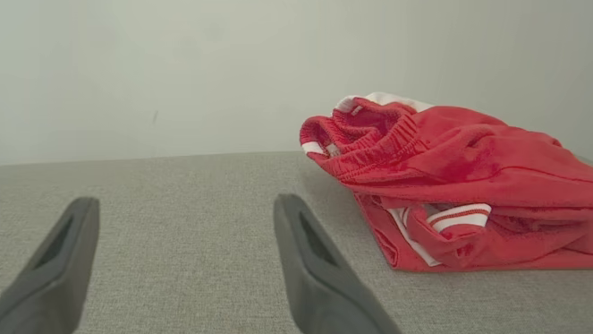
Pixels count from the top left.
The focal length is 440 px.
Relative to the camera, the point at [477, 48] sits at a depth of 0.624 m.
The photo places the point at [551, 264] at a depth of 0.306 m.
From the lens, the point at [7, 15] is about 0.533 m away.
